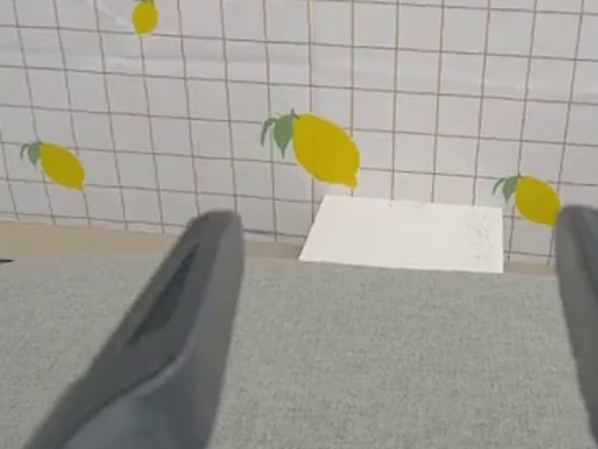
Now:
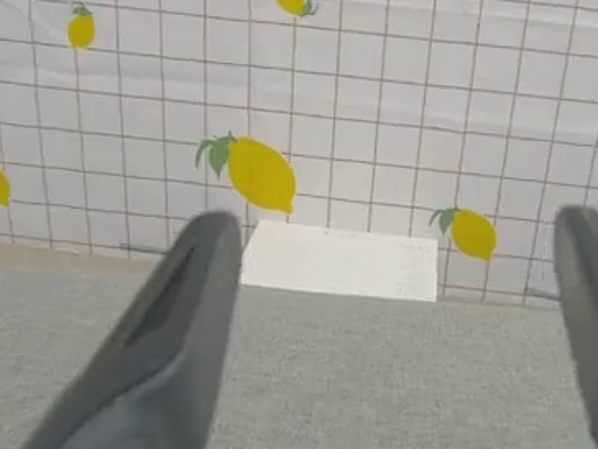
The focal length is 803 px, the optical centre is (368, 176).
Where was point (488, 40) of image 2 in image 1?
[547, 6]
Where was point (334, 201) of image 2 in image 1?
[397, 173]
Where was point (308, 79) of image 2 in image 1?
[367, 54]
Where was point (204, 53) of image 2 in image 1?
[265, 33]
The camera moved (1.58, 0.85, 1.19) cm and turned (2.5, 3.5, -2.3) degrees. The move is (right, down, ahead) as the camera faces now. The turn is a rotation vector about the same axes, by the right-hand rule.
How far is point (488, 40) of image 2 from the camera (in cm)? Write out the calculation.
Same point in image 1: (547, 6)
Lens distortion: small
Without the rotation = (547, 6) rotated by (-2.5, -3.5, 2.3) degrees = (501, 50)
Parallax in x = 501 - 488 = 13 px
Pixels from centre = 501 - 368 = 133 px
Depth = (focal length * move right - pixels from centre * move ahead) / parallax = (803 * 1.58 - 133 * 1.19) / 13 = (1268.74 - 158.27) / 13 = 1110.47 / 13 = 85.4 cm
